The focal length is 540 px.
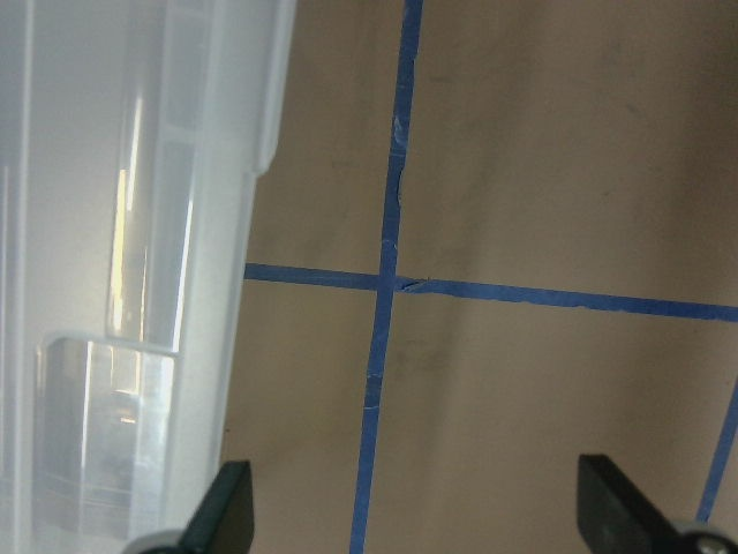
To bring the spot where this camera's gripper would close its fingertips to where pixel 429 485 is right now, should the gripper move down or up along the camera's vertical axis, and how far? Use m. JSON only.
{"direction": "down", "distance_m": 0.084}

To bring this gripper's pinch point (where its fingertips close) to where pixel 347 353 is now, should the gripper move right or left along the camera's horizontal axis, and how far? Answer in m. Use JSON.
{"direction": "left", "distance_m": 0.027}

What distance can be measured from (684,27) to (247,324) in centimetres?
30.2

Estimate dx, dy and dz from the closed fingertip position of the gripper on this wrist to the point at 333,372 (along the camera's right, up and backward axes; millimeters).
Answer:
(-36, -3, -182)

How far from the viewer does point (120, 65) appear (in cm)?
28.2

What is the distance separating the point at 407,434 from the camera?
354mm

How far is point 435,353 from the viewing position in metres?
0.340

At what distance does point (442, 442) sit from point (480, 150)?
189 millimetres

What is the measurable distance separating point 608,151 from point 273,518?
0.319 metres

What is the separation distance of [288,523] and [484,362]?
0.176m

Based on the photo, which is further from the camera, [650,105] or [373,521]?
[373,521]

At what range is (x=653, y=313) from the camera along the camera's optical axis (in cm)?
33.4

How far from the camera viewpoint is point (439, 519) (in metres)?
0.371

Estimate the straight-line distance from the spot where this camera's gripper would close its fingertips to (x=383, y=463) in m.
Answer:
0.210

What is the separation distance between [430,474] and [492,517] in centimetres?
5.6

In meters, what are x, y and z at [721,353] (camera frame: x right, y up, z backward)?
(0.223, -0.049, -0.341)

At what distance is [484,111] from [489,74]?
0.065 ft

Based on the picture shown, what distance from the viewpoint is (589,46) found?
11.61 inches

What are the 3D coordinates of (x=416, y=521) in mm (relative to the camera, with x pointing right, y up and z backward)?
(31, -169, -371)

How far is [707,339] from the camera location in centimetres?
33.9

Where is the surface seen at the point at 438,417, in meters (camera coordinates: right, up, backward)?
(0.044, -0.092, -0.351)

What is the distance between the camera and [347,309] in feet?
1.089

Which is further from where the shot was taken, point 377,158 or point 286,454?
point 286,454

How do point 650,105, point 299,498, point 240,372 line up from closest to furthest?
point 650,105, point 240,372, point 299,498

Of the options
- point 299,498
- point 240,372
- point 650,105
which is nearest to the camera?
point 650,105

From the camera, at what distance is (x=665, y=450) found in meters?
0.358

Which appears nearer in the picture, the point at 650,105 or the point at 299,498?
the point at 650,105
